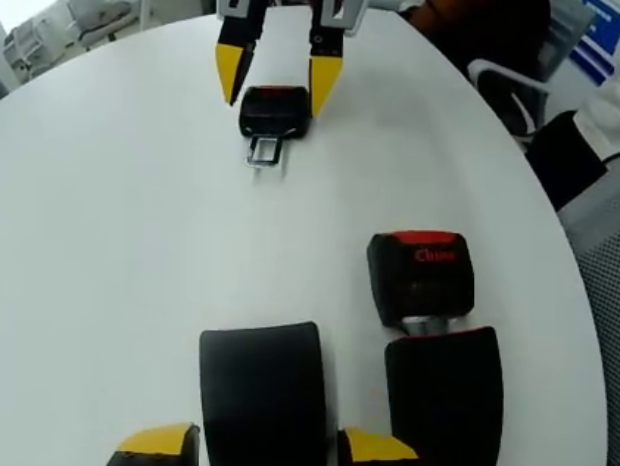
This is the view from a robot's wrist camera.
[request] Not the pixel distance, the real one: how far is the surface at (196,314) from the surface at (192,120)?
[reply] 17 cm
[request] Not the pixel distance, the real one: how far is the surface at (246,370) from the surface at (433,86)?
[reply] 31 cm
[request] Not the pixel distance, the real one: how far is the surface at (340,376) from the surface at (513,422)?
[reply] 10 cm
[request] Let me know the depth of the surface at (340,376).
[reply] 13 cm
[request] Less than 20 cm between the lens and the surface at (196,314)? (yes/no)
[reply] Yes
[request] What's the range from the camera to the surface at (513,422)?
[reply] 12 cm
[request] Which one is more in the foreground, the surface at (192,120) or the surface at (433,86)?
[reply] The surface at (192,120)
